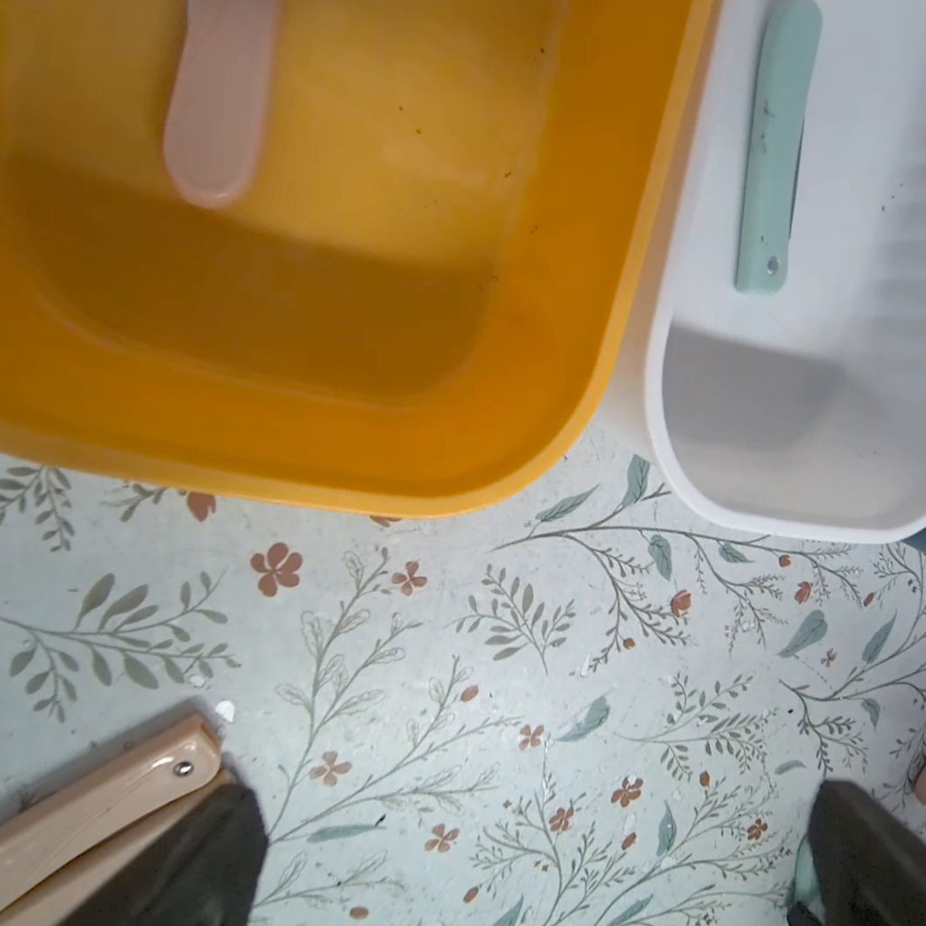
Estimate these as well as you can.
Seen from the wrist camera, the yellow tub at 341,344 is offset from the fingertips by 6.6 cm left.
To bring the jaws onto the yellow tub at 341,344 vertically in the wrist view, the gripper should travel 3.8 cm up.
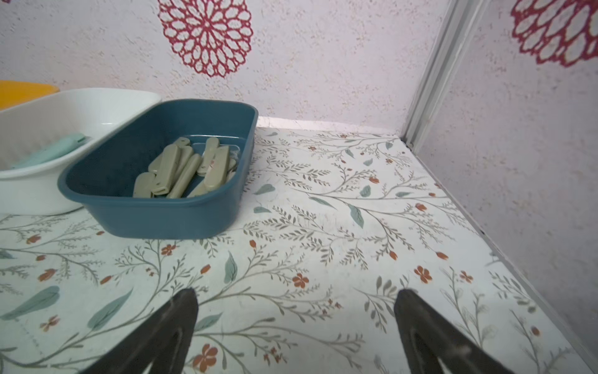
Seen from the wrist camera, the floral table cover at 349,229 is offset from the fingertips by 6.5 cm right.
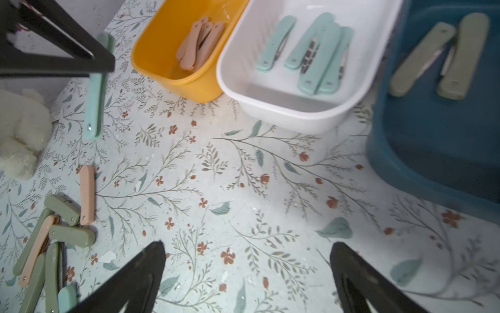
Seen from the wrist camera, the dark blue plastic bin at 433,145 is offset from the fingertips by 18.6 cm right.
